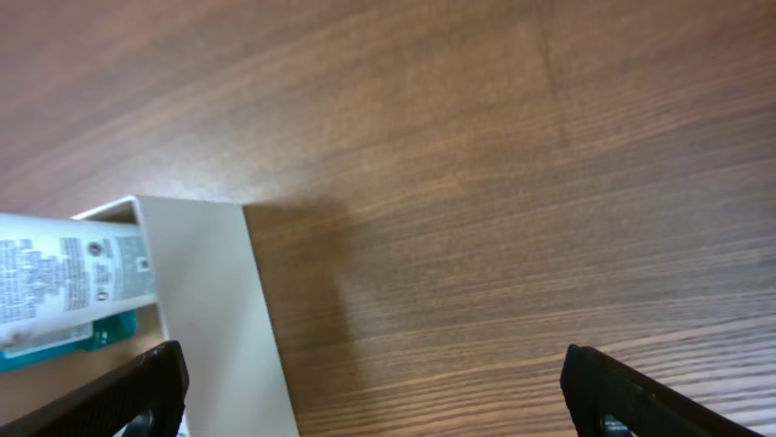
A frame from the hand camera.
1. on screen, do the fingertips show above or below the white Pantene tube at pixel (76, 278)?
Below.
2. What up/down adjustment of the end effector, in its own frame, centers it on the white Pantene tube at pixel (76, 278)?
39 mm down.
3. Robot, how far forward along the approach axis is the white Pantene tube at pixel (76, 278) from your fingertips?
Approximately 94 mm.
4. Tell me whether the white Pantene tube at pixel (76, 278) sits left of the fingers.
yes
